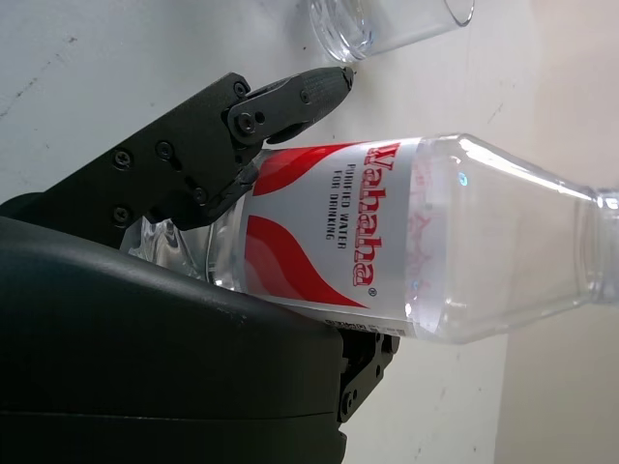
For this photo, is the spot at pixel 277,45 or the spot at pixel 389,62 closer to the camera? Use a full sentence.
Comparing the spot at pixel 277,45 and the spot at pixel 389,62, the smaller distance from the camera belongs to the spot at pixel 277,45.
the spot at pixel 52,117 vs the spot at pixel 397,392, which is further away
Use a full sentence.
Of the spot at pixel 52,117 and the spot at pixel 397,392, the more remote from the camera is the spot at pixel 397,392.
What's the depth to the spot at pixel 255,66 in inches? Use a full sentence.
The camera sees the spot at pixel 255,66 at a depth of 8.3 in.
